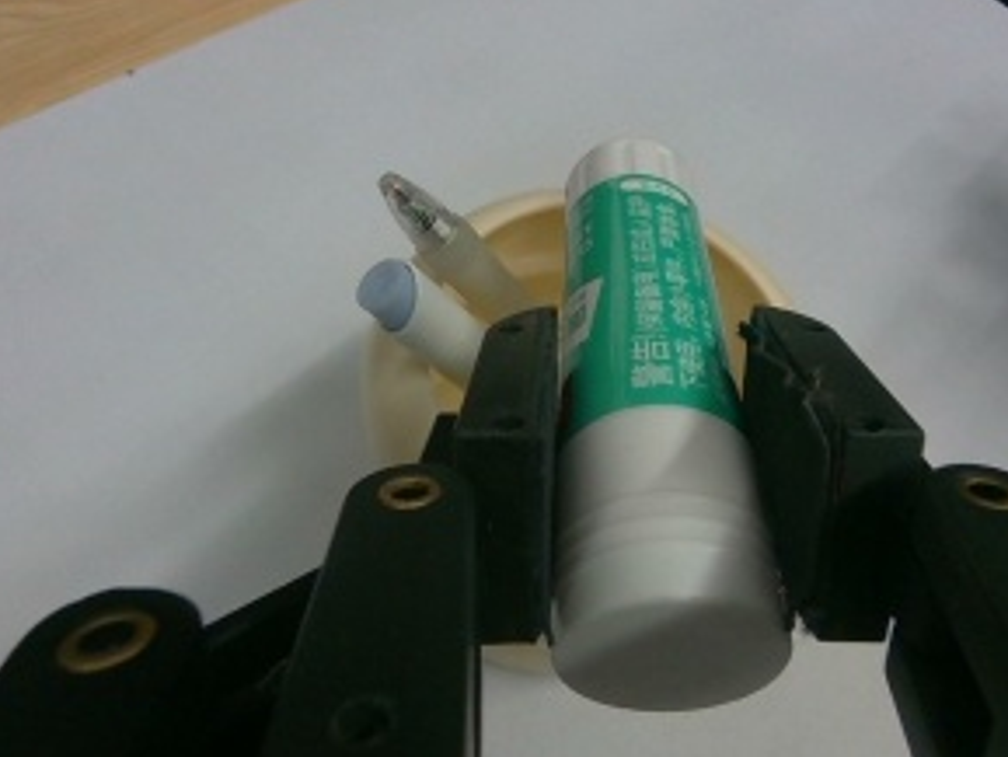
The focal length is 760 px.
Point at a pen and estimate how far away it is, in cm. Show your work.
Location: (427, 319)
Endpoints: (404, 344), (444, 292)
Apparent span = √((444 − 404)² + (344 − 292)²) = 66 px
True span ≈ 1.2 cm
Depth = focal length × true span / apparent span = 760 × 1.2 / 66 = 13.8 cm
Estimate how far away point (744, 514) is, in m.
0.09
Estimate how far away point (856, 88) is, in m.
0.38
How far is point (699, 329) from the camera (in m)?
0.11
